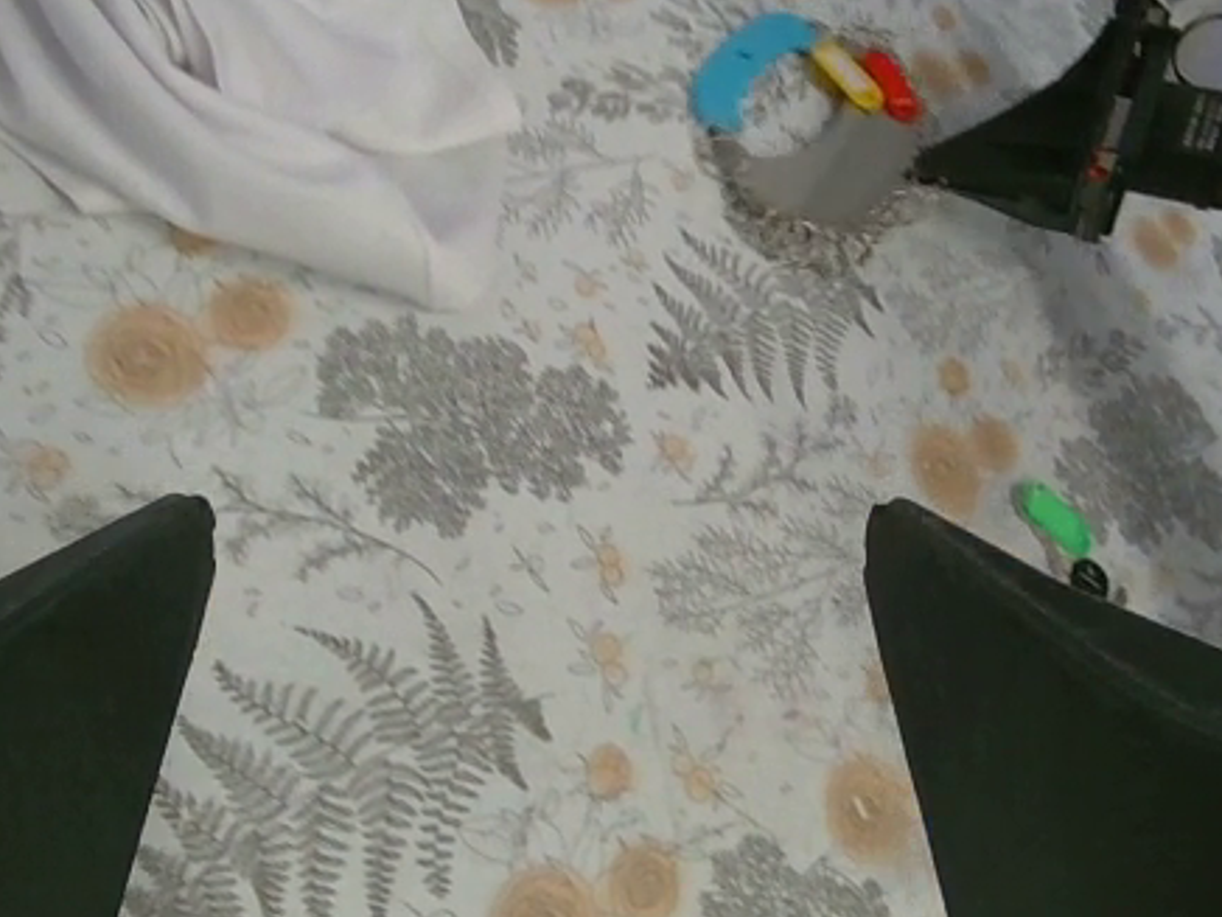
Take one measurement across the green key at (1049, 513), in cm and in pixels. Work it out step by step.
True span ≈ 4.9 cm
Endpoints: (1018, 486), (1090, 548)
Span in pixels = √((1090 − 1018)² + (548 − 486)²) = 95 px
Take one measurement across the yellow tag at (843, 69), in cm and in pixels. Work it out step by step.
True span ≈ 4.7 cm
Endpoints: (820, 43), (878, 108)
Span in pixels = √((878 − 820)² + (108 − 43)²) = 87 px
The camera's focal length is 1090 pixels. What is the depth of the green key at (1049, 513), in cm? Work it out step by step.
Distance = focal length × true span ÷ span in pixels = 1090 × 4.9 ÷ 95 = 56.2 cm
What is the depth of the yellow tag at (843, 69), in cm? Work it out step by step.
Distance = focal length × true span ÷ span in pixels = 1090 × 4.7 ÷ 87 = 58.9 cm
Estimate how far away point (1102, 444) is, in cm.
58.3
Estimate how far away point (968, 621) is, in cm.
11.4
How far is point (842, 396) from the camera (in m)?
0.514
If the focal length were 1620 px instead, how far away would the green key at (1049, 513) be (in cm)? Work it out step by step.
Distance = focal length × true span ÷ span in pixels = 1620 × 4.9 ÷ 95 = 83.6 cm
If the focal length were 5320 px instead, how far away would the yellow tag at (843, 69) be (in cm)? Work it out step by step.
Distance = focal length × true span ÷ span in pixels = 5320 × 4.7 ÷ 87 = 287.4 cm
